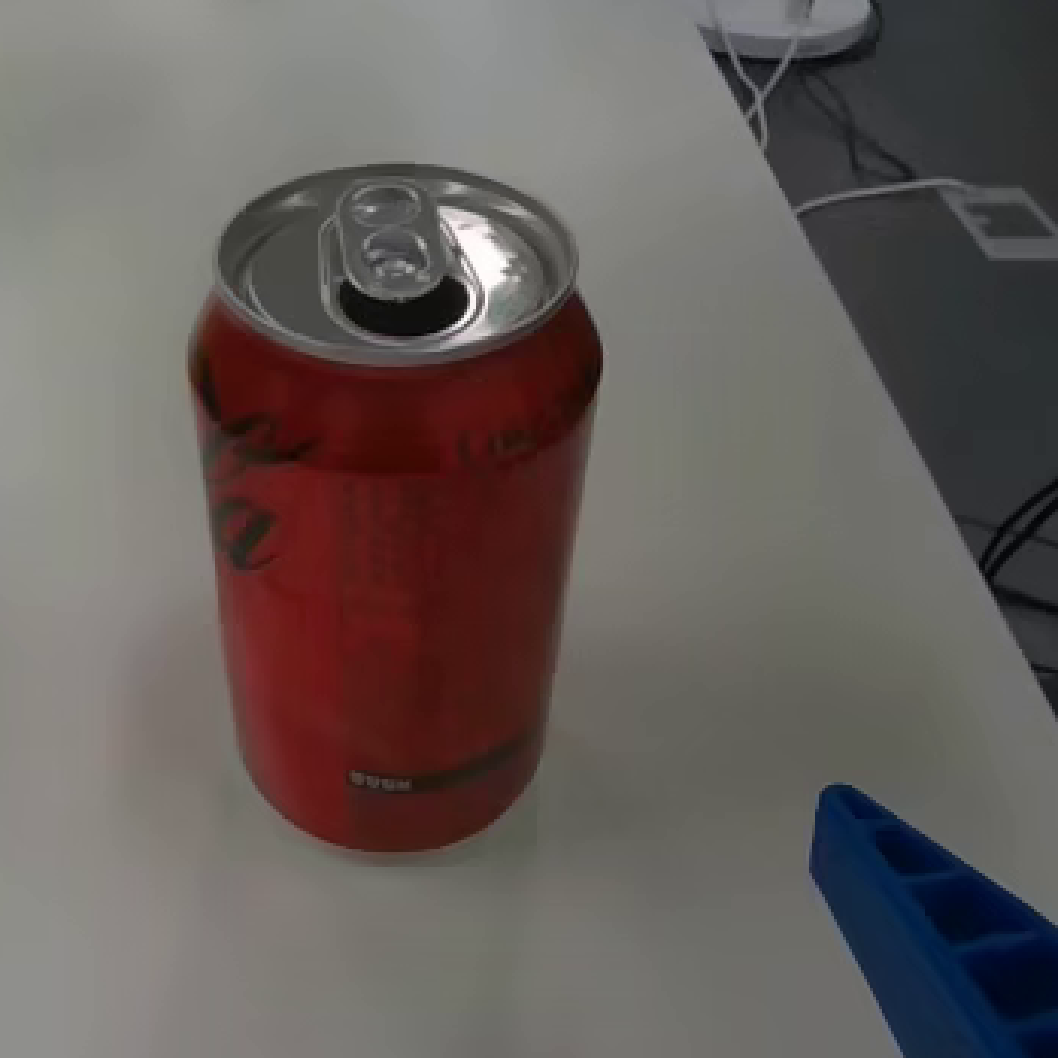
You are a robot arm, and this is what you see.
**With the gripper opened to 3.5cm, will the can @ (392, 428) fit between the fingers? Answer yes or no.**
no

